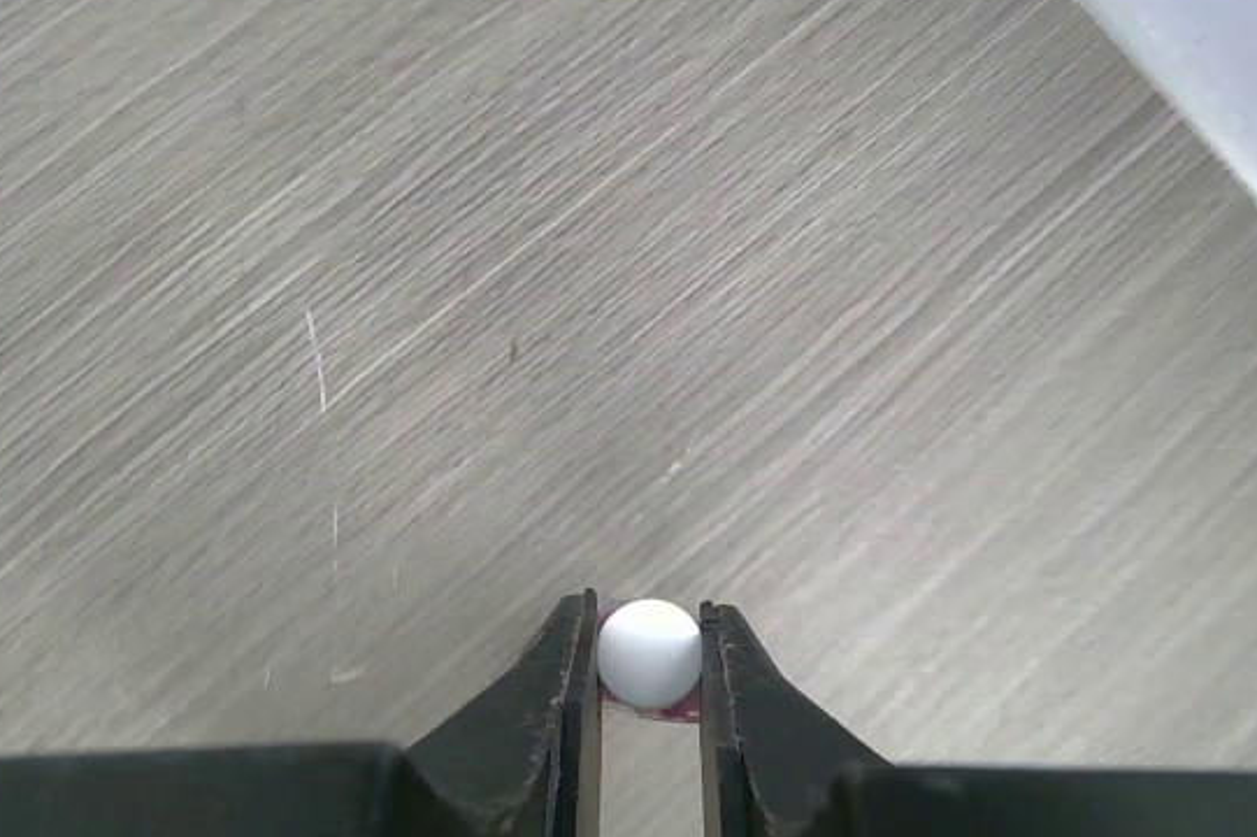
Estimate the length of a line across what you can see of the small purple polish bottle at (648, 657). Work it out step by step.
True size ≈ 1.7 cm
Endpoints: (648, 598), (648, 719)
Size in the image = 719 − 598 = 121 px
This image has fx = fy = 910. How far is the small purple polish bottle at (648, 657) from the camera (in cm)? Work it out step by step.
Depth = focal length × true size ÷ size in the image = 910 × 1.7 ÷ 121 = 12.8 cm
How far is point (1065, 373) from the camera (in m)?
0.250
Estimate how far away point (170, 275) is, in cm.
23.4
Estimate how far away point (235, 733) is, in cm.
22.1
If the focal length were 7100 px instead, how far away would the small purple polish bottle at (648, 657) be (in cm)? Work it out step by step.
Depth = focal length × true size ÷ size in the image = 7100 × 1.7 ÷ 121 = 99.8 cm
